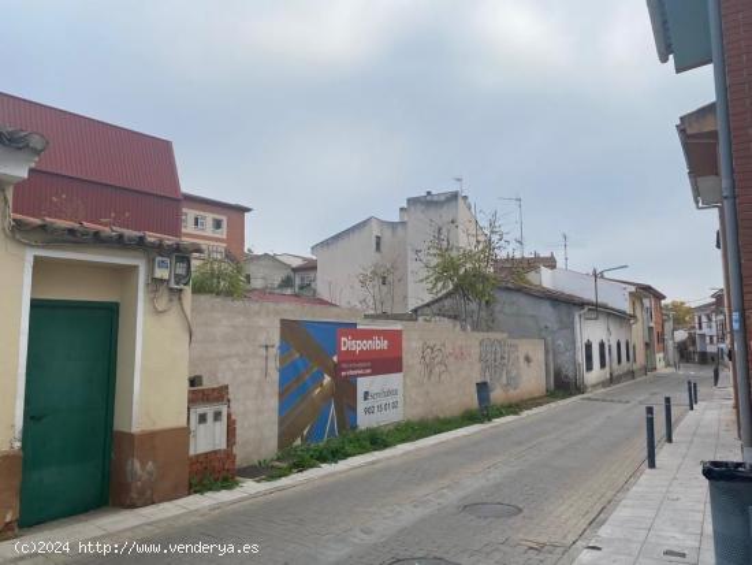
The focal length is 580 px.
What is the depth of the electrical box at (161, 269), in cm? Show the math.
Edges: (161, 256), (161, 280)
Physical size ≈ 30.7 cm
Apparent size = 280 − 256 = 24 px
Distance from the camera = focal length × physical size ÷ apparent size = 580 × 30.7 ÷ 24 = 741.9 cm
